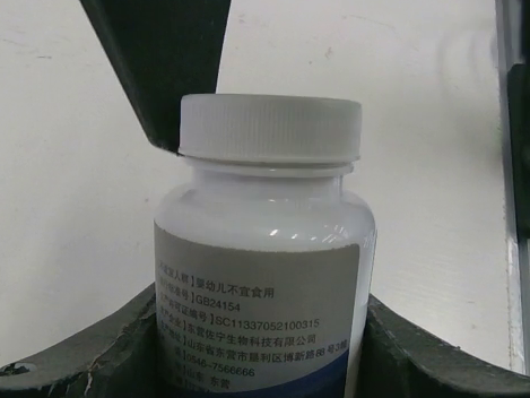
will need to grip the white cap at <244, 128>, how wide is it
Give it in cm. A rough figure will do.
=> 1 cm
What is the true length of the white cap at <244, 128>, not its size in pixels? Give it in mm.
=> 36 mm
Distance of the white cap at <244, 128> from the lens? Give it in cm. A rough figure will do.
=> 8 cm
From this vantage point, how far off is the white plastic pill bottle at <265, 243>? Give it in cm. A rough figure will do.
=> 8 cm
